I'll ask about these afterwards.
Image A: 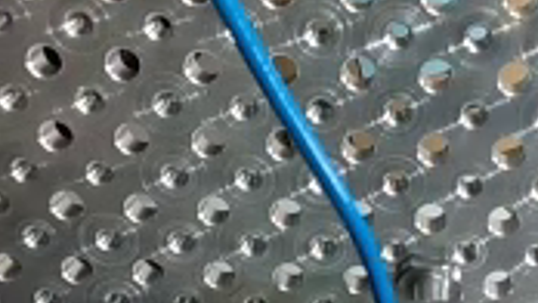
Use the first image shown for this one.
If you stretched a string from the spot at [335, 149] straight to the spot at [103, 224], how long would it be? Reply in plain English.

As the crow flies, the spot at [335, 149] to the spot at [103, 224] is 0.069 meters.

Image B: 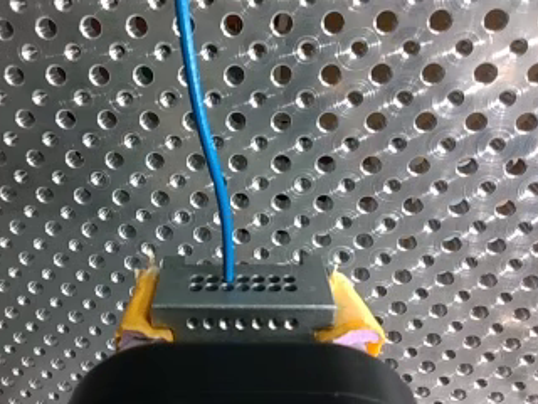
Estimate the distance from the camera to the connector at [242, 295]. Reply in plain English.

The camera's distance to the connector at [242, 295] comes out to 0.123 meters.

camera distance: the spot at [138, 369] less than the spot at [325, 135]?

Yes

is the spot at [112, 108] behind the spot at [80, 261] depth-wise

No

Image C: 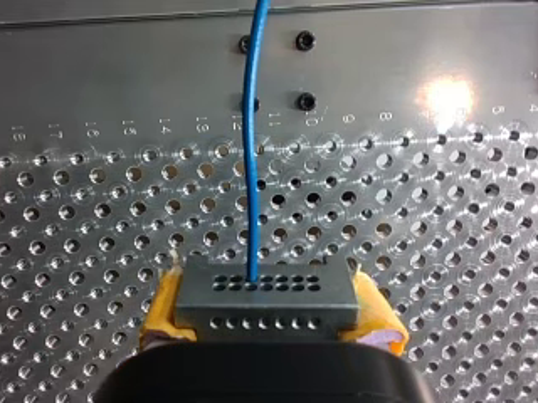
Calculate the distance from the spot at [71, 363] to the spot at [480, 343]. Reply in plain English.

A string stretched from the spot at [71, 363] to the spot at [480, 343] would measure 0.251 meters.

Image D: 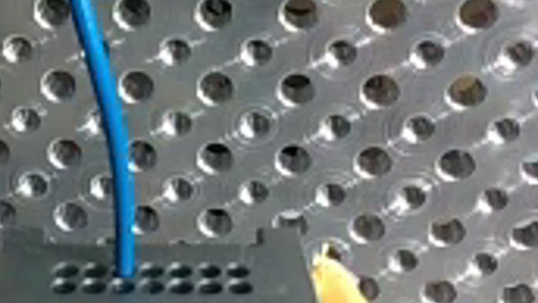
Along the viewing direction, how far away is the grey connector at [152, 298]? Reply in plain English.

The depth of the grey connector at [152, 298] is 0.124 meters.

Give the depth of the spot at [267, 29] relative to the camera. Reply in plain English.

The camera's distance to the spot at [267, 29] comes out to 0.229 meters.

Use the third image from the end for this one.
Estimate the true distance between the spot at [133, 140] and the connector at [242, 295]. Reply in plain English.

The segment joining the spot at [133, 140] and the connector at [242, 295] has a length of 0.139 meters.

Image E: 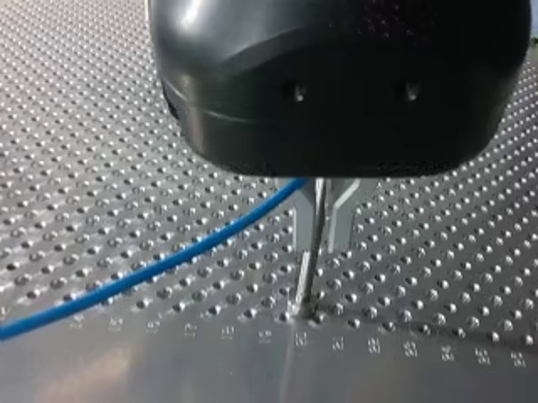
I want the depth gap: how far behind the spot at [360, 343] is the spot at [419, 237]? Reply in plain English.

Along the viewing axis, the spot at [419, 237] lies beyond the spot at [360, 343] by 0.081 meters.

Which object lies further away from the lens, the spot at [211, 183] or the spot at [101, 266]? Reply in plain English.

Of the pair the spot at [211, 183] and the spot at [101, 266], the one farther out is the spot at [211, 183].

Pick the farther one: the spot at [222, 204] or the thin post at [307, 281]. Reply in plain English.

Between the spot at [222, 204] and the thin post at [307, 281], the more distant from the lens is the spot at [222, 204].

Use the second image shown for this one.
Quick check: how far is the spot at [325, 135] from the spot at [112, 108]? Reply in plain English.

The Euclidean distance from the spot at [325, 135] to the spot at [112, 108] measures 0.097 meters.

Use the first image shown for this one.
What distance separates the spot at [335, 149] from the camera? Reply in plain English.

The spot at [335, 149] lies at roughly 0.250 meters from the camera.

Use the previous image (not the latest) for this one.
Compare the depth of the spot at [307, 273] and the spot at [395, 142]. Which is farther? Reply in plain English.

Of the spot at [307, 273] and the spot at [395, 142], the more remote from the camera is the spot at [395, 142].

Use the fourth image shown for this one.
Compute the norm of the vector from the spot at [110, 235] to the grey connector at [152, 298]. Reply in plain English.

The direct distance between the spot at [110, 235] and the grey connector at [152, 298] works out to 0.139 meters.

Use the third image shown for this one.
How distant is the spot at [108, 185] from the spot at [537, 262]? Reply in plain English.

The spot at [537, 262] and the spot at [108, 185] are 0.252 meters apart.

